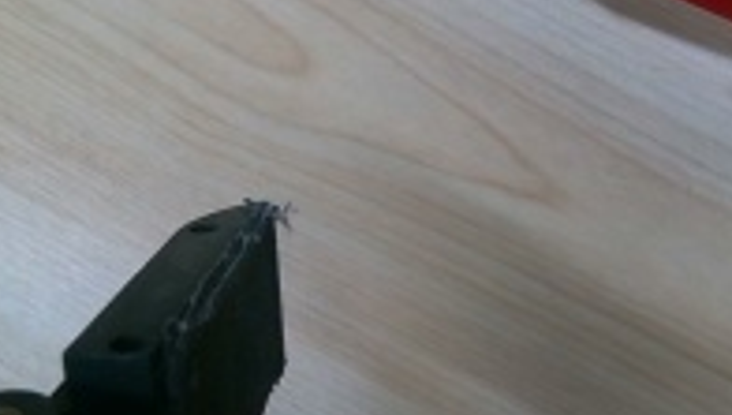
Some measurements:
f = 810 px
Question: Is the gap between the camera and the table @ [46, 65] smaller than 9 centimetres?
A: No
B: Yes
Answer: A

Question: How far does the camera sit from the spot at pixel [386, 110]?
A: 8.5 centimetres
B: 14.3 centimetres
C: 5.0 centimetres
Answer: B

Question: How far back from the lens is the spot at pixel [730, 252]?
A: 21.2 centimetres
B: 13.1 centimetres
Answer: B

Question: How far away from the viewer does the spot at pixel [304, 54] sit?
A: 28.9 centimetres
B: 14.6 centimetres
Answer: B

